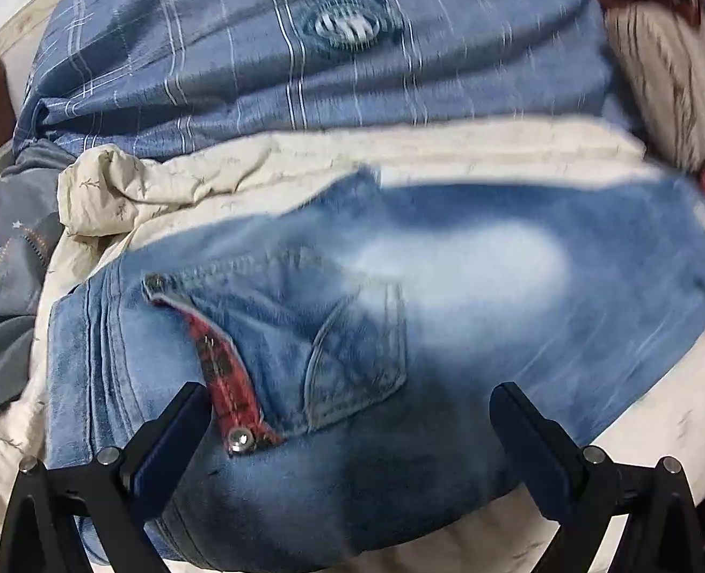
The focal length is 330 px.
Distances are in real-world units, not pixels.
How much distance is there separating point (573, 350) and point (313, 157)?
1.037 ft

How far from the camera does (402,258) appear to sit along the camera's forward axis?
19.7 cm

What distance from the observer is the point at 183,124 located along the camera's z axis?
35.0 cm

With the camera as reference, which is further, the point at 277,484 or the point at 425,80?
the point at 425,80

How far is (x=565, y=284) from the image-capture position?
173 millimetres

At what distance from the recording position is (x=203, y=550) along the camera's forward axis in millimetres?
78

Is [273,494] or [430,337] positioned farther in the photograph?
[430,337]

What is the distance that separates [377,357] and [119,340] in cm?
13.0

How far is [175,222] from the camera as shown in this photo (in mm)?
292

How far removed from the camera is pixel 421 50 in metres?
0.357

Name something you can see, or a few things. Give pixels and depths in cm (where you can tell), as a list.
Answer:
- blue plaid duvet (296, 56): 33.0 cm
- cream bedspread (671, 405)
- back pocket (355, 351): 14.8 cm

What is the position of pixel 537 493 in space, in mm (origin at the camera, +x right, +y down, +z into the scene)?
(48, 53, 62)

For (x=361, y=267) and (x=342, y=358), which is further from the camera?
(x=361, y=267)

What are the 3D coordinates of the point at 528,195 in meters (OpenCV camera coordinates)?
(0.145, -0.075, 0.237)

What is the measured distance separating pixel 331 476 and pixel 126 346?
0.115 metres

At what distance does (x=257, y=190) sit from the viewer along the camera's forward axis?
12.64 inches

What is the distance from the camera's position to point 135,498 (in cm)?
5.0

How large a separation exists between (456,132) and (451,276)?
0.275 meters
